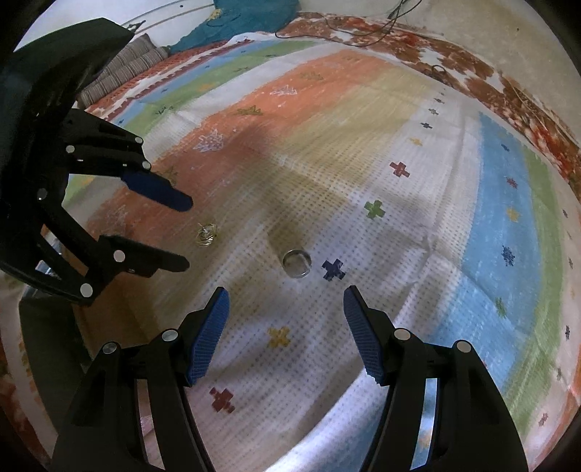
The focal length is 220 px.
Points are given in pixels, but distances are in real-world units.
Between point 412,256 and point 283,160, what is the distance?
13.6 cm

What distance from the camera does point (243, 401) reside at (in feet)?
0.353

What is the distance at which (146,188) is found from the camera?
133 mm

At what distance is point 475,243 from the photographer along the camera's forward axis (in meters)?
0.143

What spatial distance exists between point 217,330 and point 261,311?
0.143ft

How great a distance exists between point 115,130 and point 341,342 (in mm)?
216

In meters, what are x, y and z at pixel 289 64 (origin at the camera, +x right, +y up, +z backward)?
(0.000, 0.315, -0.316)

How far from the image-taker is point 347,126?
0.216 meters

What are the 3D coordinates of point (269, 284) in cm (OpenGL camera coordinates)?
(-1.4, -3.1, -14.5)

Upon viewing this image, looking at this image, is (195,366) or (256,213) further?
(256,213)

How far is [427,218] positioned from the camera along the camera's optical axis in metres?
0.156

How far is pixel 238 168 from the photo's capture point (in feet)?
0.651

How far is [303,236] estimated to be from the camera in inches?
6.25

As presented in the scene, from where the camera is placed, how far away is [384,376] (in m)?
0.061

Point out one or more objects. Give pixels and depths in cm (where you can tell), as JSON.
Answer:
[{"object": "pendant", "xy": [206, 234], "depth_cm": 16.8}, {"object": "teal fabric", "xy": [246, 17]}]

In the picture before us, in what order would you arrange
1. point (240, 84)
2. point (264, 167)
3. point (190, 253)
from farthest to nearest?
point (240, 84) → point (264, 167) → point (190, 253)

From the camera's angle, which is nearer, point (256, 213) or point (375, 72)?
point (256, 213)

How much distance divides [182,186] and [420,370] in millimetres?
224
